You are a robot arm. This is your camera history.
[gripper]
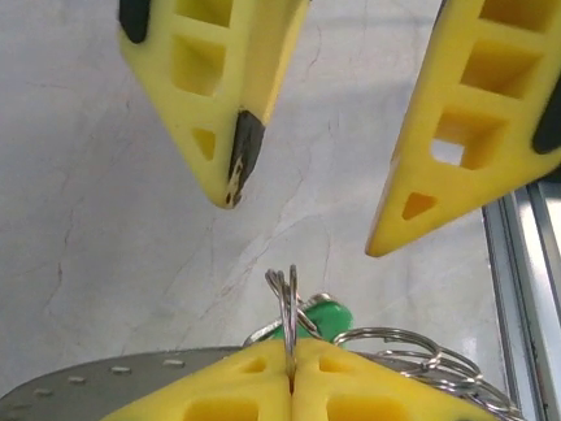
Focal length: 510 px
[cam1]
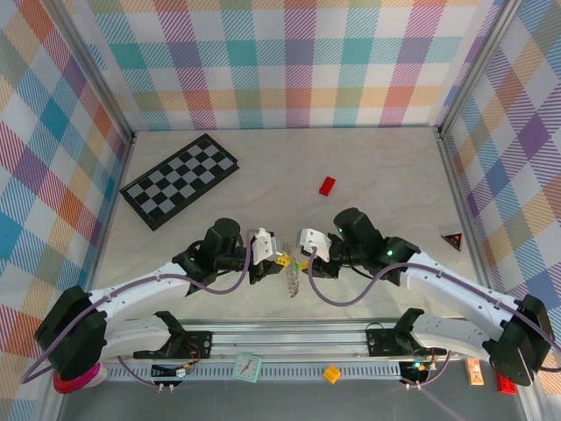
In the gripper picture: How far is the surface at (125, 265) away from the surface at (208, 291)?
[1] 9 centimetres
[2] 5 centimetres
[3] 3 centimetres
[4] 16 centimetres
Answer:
2
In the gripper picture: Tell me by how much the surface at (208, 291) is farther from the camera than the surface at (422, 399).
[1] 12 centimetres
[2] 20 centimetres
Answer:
2
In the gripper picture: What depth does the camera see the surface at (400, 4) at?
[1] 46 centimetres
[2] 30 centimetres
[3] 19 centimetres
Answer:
1
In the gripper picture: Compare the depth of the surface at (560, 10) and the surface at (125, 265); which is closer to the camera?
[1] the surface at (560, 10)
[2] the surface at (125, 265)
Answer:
1
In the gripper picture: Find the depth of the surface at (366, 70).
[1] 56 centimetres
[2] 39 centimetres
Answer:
2
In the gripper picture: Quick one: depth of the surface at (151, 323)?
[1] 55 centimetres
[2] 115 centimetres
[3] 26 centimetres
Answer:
3
